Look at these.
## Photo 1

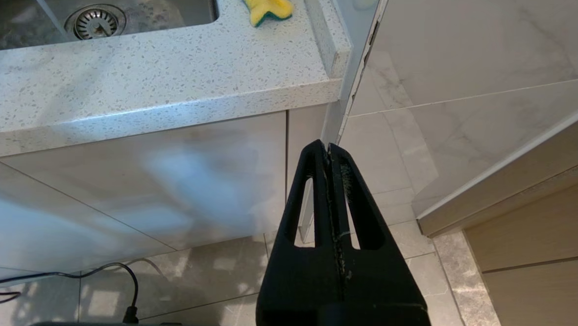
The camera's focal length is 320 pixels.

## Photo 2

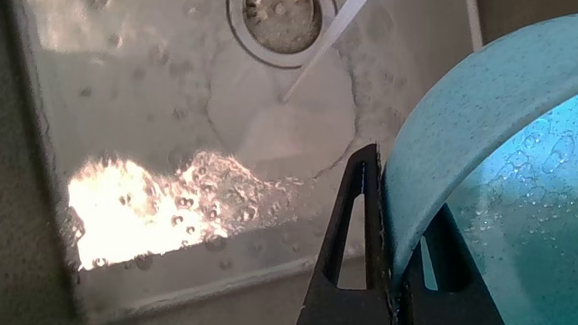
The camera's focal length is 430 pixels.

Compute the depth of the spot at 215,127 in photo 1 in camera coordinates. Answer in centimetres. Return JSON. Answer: {"result_cm": 37.3}
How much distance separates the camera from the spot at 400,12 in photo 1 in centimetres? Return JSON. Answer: {"result_cm": 23.5}
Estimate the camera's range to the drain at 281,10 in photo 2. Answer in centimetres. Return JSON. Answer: {"result_cm": 47.0}
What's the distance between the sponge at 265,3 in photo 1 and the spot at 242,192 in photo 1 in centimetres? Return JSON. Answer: {"result_cm": 36.6}
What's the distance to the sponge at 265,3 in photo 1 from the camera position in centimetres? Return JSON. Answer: {"result_cm": 33.6}
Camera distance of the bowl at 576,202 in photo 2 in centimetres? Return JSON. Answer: {"result_cm": 13.9}
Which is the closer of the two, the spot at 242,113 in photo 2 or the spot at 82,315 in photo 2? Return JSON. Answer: {"result": "spot at 82,315 in photo 2"}
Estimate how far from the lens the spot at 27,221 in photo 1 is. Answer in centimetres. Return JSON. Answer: {"result_cm": 53.0}
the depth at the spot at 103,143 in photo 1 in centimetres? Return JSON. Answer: {"result_cm": 36.3}
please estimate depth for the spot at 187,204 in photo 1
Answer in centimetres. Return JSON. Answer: {"result_cm": 61.8}
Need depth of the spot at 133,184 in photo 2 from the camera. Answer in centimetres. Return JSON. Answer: {"result_cm": 42.5}
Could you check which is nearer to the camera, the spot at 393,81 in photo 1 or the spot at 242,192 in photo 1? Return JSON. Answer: {"result": "spot at 393,81 in photo 1"}
